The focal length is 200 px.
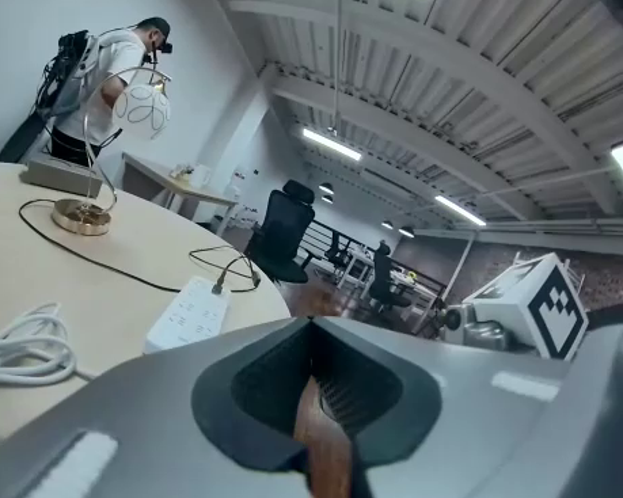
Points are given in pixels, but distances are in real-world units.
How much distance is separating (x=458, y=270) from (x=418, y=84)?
13.485 feet

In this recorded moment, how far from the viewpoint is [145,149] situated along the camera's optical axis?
5.137 ft

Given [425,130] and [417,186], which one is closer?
[425,130]

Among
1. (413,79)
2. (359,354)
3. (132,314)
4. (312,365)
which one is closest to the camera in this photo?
(359,354)

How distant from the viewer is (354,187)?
14.797 feet

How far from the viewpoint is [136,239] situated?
423mm

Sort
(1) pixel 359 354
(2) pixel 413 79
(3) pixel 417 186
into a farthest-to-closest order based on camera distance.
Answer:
(3) pixel 417 186, (2) pixel 413 79, (1) pixel 359 354

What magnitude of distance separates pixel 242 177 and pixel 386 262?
2.69 metres

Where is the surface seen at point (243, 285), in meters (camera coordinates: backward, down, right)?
(-0.534, 0.100, -0.179)

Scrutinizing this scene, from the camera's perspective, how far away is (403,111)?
2231mm

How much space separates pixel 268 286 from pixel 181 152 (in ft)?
7.70

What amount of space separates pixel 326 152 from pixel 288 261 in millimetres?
3255

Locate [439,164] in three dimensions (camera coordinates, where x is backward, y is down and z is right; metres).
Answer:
(-2.462, -1.149, 1.817)

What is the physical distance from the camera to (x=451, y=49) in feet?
2.88

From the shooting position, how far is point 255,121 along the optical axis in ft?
8.73

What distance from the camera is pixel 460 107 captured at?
5.380 feet

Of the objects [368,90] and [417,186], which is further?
[417,186]

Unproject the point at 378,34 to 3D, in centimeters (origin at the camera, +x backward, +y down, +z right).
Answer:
(-104.9, -165.9, 53.0)

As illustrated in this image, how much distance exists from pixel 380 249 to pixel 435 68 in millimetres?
2366

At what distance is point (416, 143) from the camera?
2.39 m

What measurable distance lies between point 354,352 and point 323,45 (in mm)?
2829

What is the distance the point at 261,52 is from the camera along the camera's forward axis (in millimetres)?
2022

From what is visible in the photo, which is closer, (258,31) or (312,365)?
(312,365)
